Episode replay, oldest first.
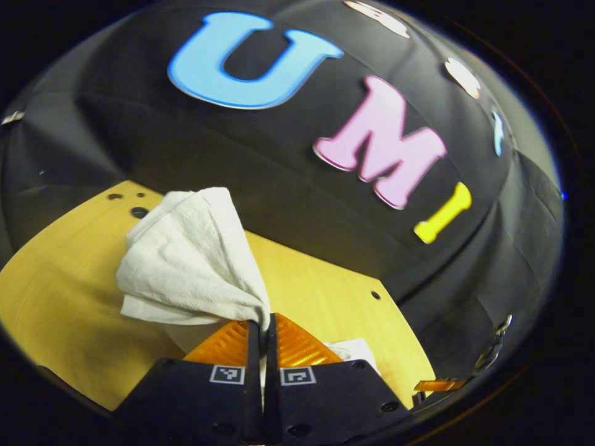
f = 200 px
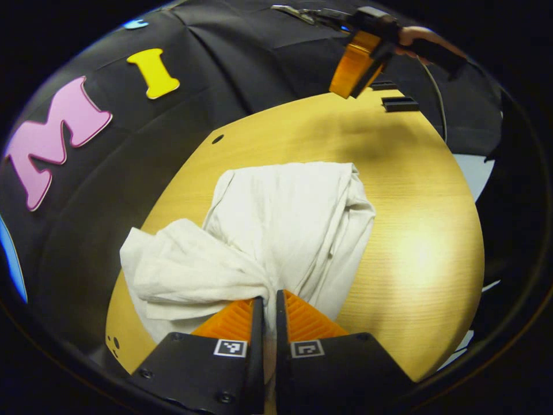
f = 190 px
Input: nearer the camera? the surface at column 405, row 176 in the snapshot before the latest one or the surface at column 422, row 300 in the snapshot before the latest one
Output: The nearer one is the surface at column 405, row 176 in the snapshot before the latest one.
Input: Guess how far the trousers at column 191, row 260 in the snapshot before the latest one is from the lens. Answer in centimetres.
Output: 10.9 centimetres.
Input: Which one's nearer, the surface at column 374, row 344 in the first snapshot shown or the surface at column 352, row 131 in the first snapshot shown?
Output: The surface at column 352, row 131 in the first snapshot shown.
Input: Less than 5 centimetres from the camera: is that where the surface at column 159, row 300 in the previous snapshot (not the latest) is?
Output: No
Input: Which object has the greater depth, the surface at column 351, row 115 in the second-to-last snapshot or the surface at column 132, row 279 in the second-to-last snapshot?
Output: I'd go with the surface at column 351, row 115 in the second-to-last snapshot.
